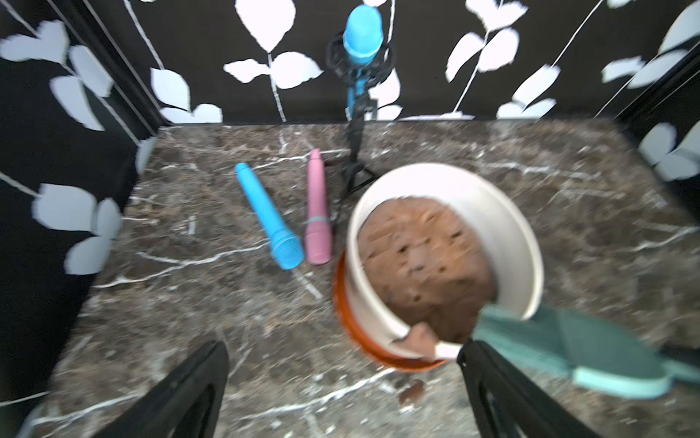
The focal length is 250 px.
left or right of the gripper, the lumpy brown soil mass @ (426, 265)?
Right, no doubt.
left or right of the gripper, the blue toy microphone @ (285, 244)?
Left, no doubt.
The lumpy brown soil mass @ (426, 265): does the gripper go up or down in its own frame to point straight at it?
In the gripper's own frame, pointing straight at the lumpy brown soil mass @ (426, 265) requires the gripper to move down.
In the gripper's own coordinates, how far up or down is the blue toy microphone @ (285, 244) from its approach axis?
The gripper's vertical error to the blue toy microphone @ (285, 244), expressed in its own frame, is 13.1 centimetres down.
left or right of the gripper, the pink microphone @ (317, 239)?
Left, no doubt.
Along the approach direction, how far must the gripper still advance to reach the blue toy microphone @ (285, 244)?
The blue toy microphone @ (285, 244) is 26.6 centimetres ahead.
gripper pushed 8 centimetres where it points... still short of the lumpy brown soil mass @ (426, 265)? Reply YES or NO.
YES
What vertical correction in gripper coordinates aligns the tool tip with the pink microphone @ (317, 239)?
The up/down offset of the pink microphone @ (317, 239) from the tool axis, in the gripper's frame, is 12.9 centimetres down.
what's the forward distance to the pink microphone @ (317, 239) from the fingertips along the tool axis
27.5 centimetres more.
